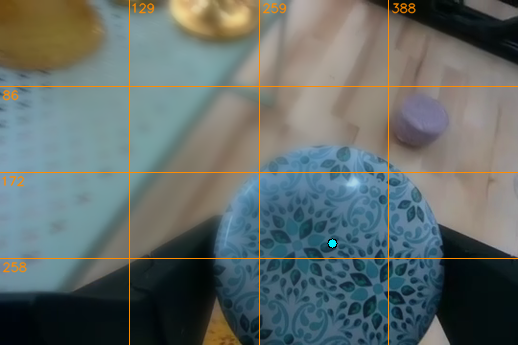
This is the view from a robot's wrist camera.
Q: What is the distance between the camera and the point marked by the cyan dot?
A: 3 in
